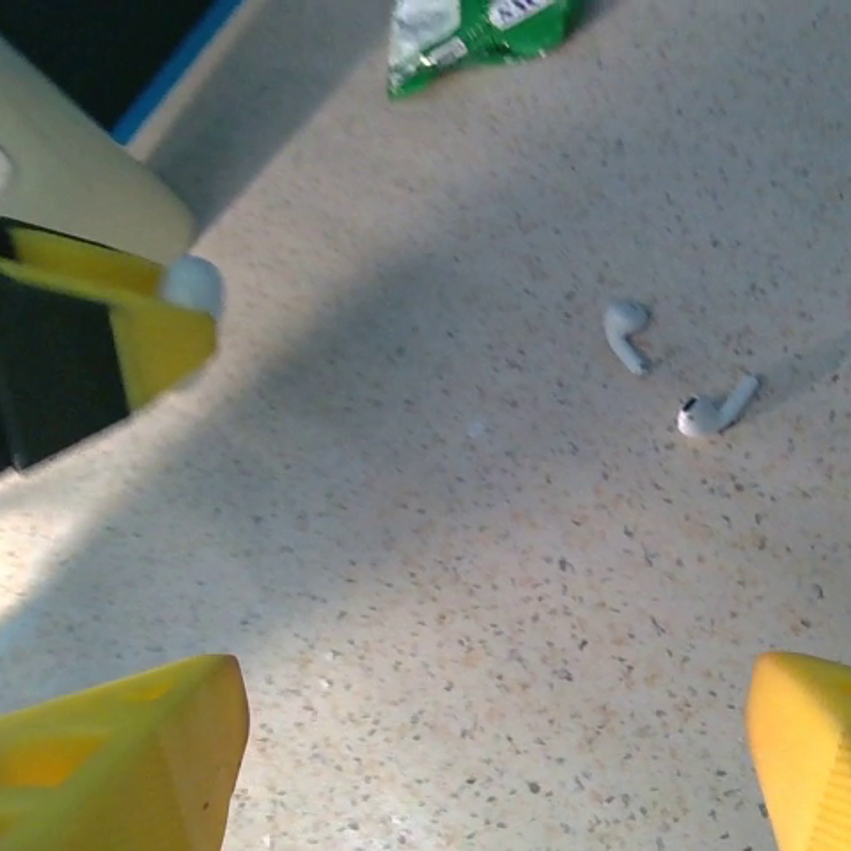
(1) How far left/right must the TCP travel to sit in line with the crinkled green snack packet?
Solution: I'd say 29 mm left.
(2) To aim straight at the crinkled green snack packet, how far up or down in the gripper frame should the gripper travel?
Solution: You need 102 mm up.
(3) How far in the gripper's pointing direction does the crinkled green snack packet lie beyond the fingertips?
Solution: 393 mm forward.
